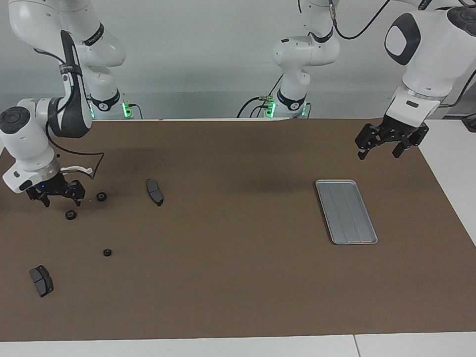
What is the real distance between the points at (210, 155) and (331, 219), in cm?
47.0
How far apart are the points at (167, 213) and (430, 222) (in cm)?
85.6
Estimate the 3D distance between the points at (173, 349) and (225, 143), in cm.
71.6
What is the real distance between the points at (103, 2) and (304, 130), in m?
1.12
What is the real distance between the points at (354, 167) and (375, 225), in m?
0.23
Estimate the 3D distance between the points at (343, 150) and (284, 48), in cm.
44.0
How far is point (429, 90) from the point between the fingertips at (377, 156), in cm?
22.6
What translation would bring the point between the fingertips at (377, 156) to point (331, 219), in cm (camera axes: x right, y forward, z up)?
-2.8, 20.4, -18.7
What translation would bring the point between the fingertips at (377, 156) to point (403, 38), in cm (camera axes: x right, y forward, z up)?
-5.7, -18.4, 21.5
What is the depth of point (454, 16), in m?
0.50
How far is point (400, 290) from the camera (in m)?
0.86
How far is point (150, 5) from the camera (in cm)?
147.5
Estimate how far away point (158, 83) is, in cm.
185.0
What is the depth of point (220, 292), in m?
0.85
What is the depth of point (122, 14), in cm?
150.0
